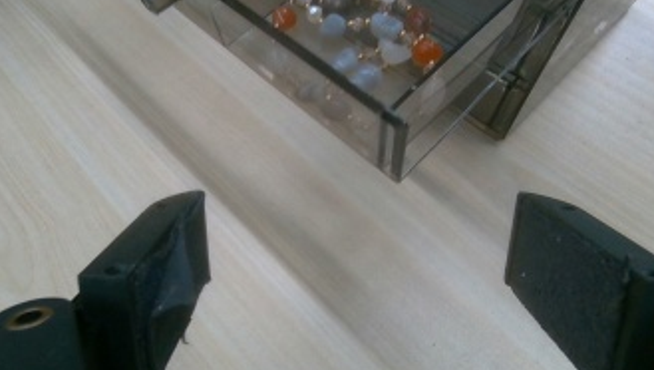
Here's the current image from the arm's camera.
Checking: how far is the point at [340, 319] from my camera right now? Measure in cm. 16.9 centimeters, roughly.
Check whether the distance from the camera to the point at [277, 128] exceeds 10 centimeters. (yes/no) yes
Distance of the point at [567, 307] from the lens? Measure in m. It's about 0.083 meters away.
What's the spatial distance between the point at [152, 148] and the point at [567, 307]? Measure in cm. Roughly 19.0 centimeters in a straight line.
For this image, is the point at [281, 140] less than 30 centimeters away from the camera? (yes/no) yes
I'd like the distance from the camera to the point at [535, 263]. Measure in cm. The camera is 9.3 centimeters from the point at [535, 263].
